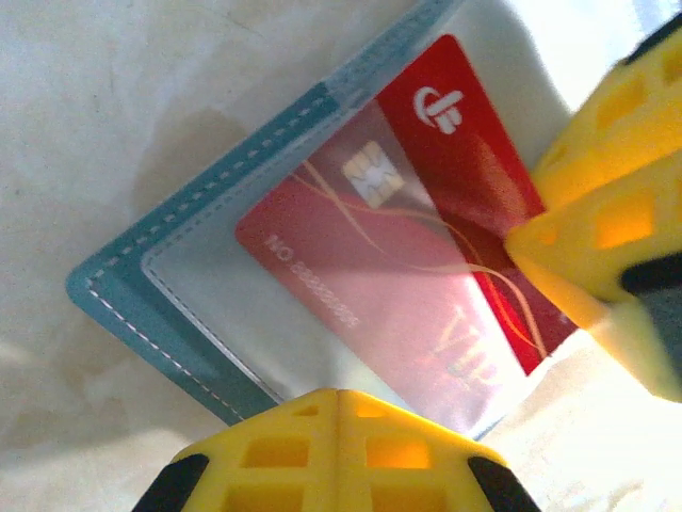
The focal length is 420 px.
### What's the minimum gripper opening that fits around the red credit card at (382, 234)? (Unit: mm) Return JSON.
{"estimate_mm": 55}

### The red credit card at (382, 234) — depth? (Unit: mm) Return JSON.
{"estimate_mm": 90}

